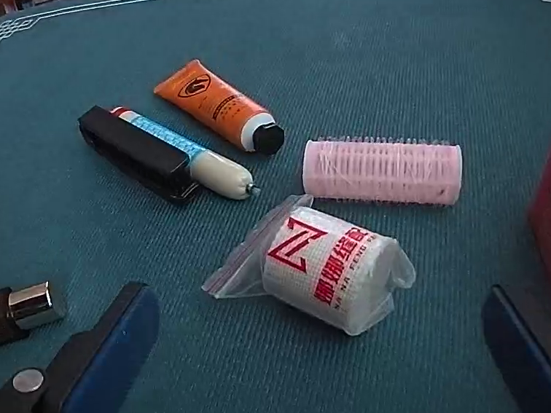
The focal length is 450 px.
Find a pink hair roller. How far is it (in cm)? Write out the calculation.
Position in the image: (374, 170)
Edge pixels: (303, 166), (460, 176)
Size in pixels = sqrt((460 - 303)^2 + (176 - 166)^2) = 157 px
Physical size: about 6.9 cm
Depth = focal length * physical size / size in pixels = 450 * 6.9 / 157 = 19.8 cm
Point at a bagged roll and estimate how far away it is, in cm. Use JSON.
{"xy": [326, 266], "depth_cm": 14.9}
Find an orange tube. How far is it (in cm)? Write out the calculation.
Position in the image: (192, 89)
Edge pixels: (210, 128), (235, 89)
Size in pixels = sqrt((235 - 210)^2 + (128 - 89)^2) = 46 px
Physical size: about 2.6 cm
Depth = focal length * physical size / size in pixels = 450 * 2.6 / 46 = 25.4 cm
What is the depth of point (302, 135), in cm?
24.7
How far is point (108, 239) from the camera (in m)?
0.21
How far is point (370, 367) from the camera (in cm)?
15.2
